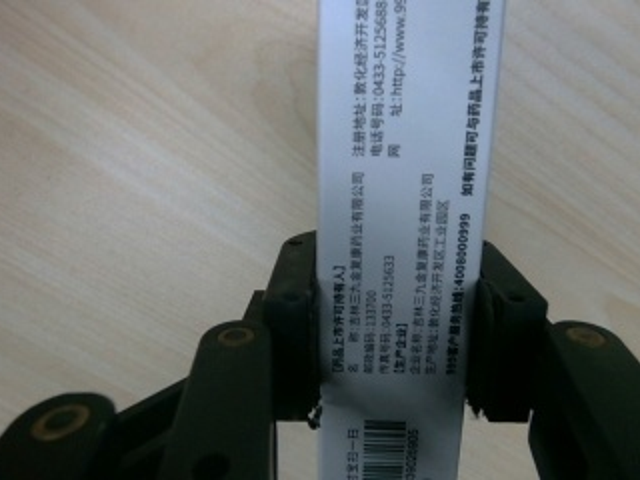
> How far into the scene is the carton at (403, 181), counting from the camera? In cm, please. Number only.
7.7
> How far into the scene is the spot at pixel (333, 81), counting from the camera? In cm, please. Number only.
7.4
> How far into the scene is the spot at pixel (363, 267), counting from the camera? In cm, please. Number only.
8.2
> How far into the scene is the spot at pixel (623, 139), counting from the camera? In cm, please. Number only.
15.9
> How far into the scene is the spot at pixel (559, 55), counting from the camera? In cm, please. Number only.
15.3
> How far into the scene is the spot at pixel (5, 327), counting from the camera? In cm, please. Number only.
18.7
